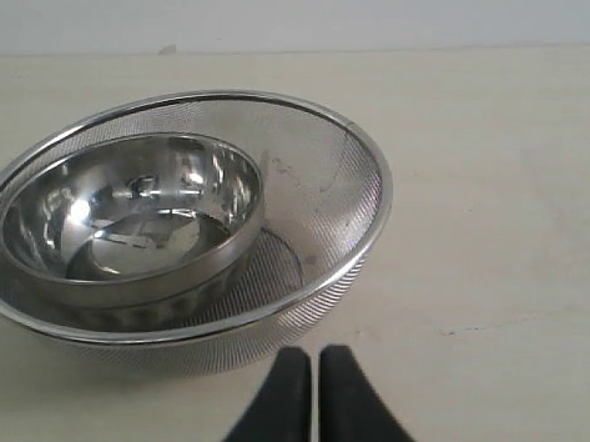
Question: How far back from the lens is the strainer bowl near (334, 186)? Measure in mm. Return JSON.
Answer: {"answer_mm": 371}

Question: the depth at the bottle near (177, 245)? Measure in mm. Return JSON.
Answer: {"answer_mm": null}

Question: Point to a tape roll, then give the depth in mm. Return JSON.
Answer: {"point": null, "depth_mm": null}

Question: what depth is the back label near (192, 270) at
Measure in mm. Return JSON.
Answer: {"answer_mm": null}

